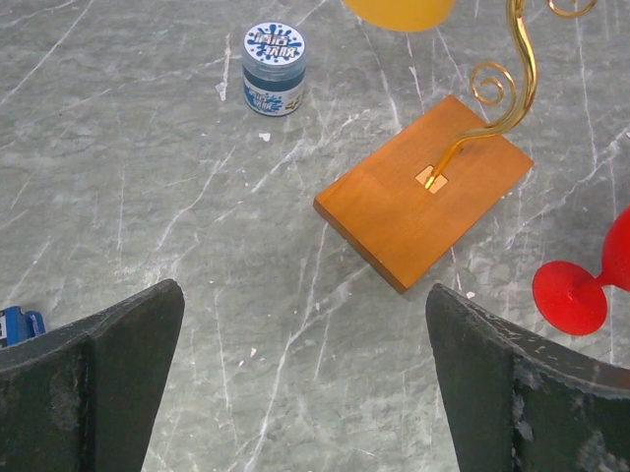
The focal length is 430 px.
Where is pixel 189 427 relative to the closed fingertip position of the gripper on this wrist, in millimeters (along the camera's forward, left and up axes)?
(174, 92, -128)

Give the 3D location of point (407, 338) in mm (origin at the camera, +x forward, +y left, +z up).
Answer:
(370, -81, -90)

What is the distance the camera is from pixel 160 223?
39.3 centimetres

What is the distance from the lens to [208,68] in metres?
0.479

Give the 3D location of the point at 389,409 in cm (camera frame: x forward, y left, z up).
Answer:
(34.3, -6.1, -14.2)

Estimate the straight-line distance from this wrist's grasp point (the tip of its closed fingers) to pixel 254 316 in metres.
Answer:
0.226

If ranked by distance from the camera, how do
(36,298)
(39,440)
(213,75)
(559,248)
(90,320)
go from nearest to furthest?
(39,440) → (90,320) → (36,298) → (559,248) → (213,75)

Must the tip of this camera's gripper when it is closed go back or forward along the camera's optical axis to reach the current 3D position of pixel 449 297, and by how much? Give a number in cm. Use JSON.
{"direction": "back", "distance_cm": 2.4}

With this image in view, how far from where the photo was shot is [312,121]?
0.461 m

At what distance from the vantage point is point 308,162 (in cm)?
43.8

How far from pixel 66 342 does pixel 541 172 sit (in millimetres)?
493

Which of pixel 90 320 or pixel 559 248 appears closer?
pixel 90 320

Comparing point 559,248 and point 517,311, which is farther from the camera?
point 559,248

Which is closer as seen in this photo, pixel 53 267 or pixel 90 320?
pixel 90 320

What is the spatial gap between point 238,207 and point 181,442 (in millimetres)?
205

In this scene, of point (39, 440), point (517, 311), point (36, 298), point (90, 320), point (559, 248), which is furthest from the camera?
point (559, 248)

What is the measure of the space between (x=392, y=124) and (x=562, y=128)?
20.9cm

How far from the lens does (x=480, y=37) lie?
0.551 metres

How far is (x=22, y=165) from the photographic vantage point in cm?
40.3

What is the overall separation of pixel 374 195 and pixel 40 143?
32.9 centimetres

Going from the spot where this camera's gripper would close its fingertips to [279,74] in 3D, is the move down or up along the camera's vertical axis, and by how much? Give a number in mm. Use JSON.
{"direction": "up", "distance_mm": 173}

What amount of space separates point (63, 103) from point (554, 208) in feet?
1.723

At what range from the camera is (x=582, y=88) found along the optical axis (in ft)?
1.743

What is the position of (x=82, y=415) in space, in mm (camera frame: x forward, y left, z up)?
(88, 48, -37)

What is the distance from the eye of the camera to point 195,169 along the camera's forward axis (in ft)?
1.379

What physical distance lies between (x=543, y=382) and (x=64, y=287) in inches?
15.03

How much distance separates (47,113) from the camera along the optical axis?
43.1 centimetres
